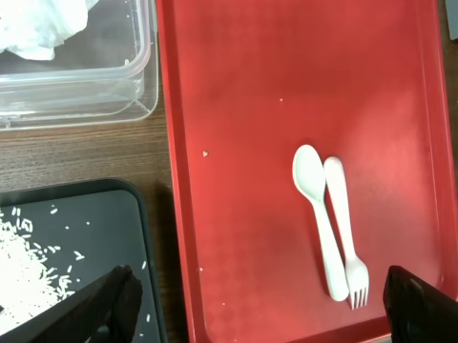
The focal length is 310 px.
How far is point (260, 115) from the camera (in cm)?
29.6
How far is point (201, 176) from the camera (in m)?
0.279
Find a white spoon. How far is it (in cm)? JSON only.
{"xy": [307, 168], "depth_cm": 29.7}
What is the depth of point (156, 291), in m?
0.263
